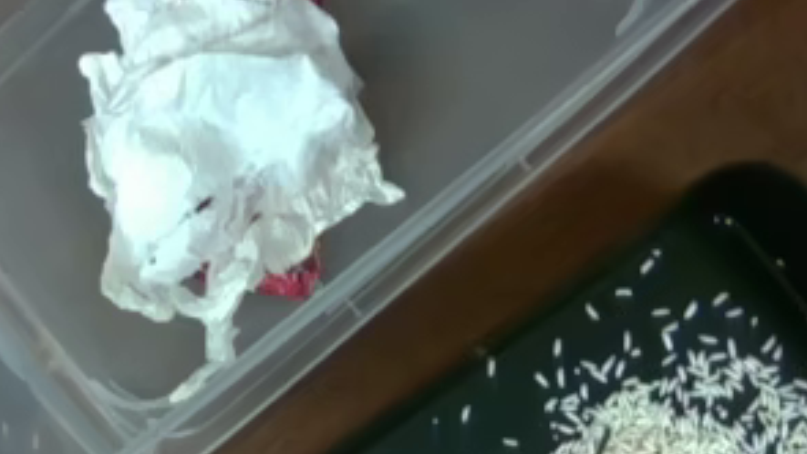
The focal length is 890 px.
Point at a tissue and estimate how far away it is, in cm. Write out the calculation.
Pixel: (228, 132)
Edge pixels: (97, 193), (356, 96)
Size in the image = √((356 − 97)² + (193 − 96)²) = 277 px
Physical size ≈ 9.9 cm
Depth = focal length × physical size / size in the image = 890 × 9.9 / 277 = 31.8 cm
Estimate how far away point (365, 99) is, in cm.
35.0
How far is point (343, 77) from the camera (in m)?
0.32
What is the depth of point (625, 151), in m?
0.34
